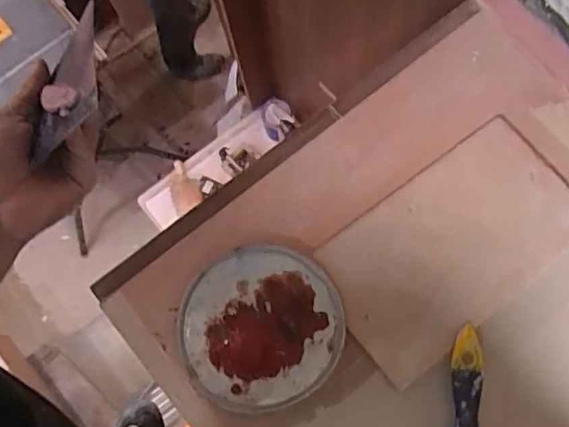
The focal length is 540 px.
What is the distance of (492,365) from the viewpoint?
48.3 cm

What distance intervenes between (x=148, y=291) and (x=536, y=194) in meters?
0.39

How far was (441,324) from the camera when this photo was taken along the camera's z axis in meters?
0.49

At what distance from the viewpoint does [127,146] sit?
2.37 metres

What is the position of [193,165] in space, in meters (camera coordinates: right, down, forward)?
(-0.279, -0.144, 1.785)

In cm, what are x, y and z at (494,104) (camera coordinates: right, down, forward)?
(21.7, -11.1, 55.4)

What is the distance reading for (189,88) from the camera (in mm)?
2553

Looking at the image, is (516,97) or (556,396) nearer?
(556,396)

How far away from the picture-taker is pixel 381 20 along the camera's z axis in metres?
1.28

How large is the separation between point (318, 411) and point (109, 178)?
211.4cm

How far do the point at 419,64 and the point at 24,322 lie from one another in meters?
2.27

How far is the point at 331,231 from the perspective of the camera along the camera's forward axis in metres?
0.53

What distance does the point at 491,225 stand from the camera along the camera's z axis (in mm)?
510

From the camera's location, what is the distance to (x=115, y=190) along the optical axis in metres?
2.42

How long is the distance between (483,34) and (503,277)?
0.879 ft

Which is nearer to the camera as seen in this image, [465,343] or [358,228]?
[465,343]

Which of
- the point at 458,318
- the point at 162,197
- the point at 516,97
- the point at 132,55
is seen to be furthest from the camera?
the point at 132,55

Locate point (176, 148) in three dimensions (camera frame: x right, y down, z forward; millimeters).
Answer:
(-446, -262, 2409)

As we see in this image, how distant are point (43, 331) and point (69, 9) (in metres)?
1.29

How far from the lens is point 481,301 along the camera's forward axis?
1.611 ft

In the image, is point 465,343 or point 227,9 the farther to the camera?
point 227,9

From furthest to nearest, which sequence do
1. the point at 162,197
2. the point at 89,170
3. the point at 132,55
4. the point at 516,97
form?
the point at 132,55 > the point at 162,197 > the point at 516,97 > the point at 89,170

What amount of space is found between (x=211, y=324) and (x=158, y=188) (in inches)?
49.48
